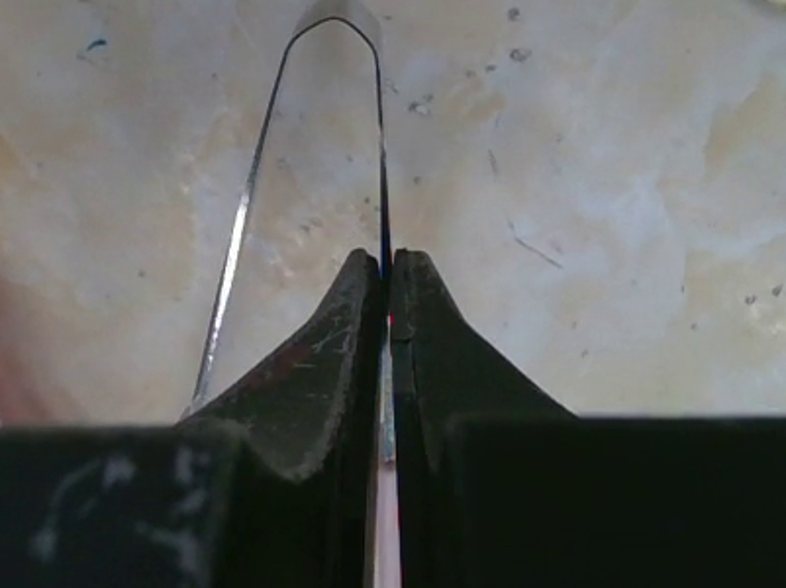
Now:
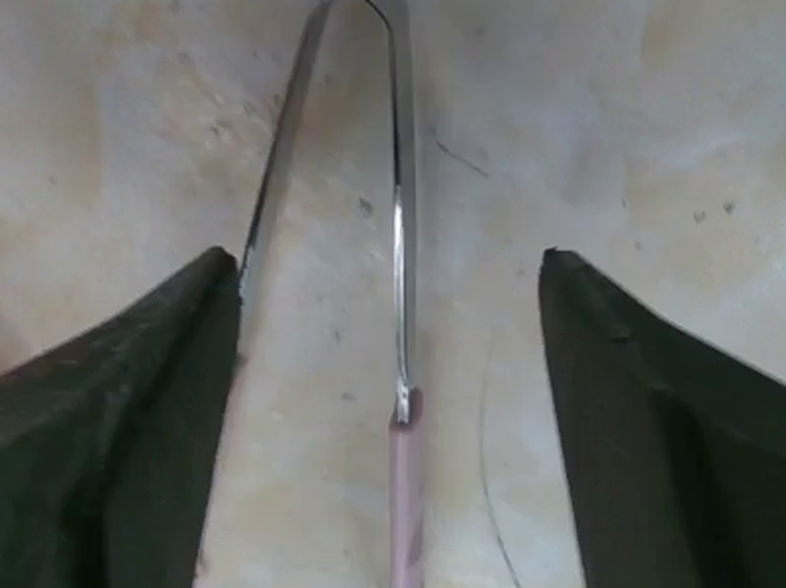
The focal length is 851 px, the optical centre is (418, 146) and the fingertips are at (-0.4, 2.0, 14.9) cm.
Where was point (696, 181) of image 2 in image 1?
[749, 268]
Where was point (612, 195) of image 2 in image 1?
[673, 281]
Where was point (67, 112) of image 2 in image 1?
[163, 212]
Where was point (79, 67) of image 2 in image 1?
[178, 171]
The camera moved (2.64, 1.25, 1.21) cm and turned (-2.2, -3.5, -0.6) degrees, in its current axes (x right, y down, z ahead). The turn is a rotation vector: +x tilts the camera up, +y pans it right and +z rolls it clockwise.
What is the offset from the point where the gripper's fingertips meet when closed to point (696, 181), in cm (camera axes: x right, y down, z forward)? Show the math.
Match in image 1: (749, 268)
Lens distortion: small
Without the rotation = (749, 268) rotated by (2.2, 3.5, 0.6) degrees = (807, 241)
Shift in x = 807 - 696 = 111 px
Pixels from centre = 807 - 418 = 389 px
Depth = (focal length * move right - pixels from centre * move ahead) / shift = (851 * 2.64 - 389 * 1.21) / 111 = (2246.64 - 470.69) / 111 = 1775.95 / 111 = 16.0 cm
Right of the camera = (x - centre x) * depth / focal length = (696 - 418) * 16.0 / 851 = 5.2 cm
Down from the camera = (y - centre y) * depth / focal length = (181 - 146) * 16.0 / 851 = 0.7 cm
From the fingertips = (right, down, depth) - fingertips = (5.2, 0.7, 16.0) - (-0.4, 2.0, 14.9) = (5.6, -1.3, 1.1) cm
Between the fingers? no
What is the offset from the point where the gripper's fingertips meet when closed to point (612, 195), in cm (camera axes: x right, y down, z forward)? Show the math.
Match in image 1: (673, 281)
Lens distortion: small
Without the rotation = (673, 281) rotated by (2.2, 3.5, 0.6) degrees = (728, 253)
Shift in x = 728 - 612 = 116 px
Pixels from centre = 728 - 418 = 310 px
Depth = (focal length * move right - pixels from centre * move ahead) / shift = (851 * 2.64 - 310 * 1.21) / 116 = (2246.64 - 375.1) / 116 = 1871.54 / 116 = 16.1 cm
Right of the camera = (x - centre x) * depth / focal length = (612 - 418) * 16.1 / 851 = 3.7 cm
Down from the camera = (y - centre y) * depth / focal length = (195 - 146) * 16.1 / 851 = 0.9 cm
From the fingertips = (right, down, depth) - fingertips = (3.7, 0.9, 16.1) - (-0.4, 2.0, 14.9) = (4.1, -1.1, 1.2) cm
Between the fingers? no
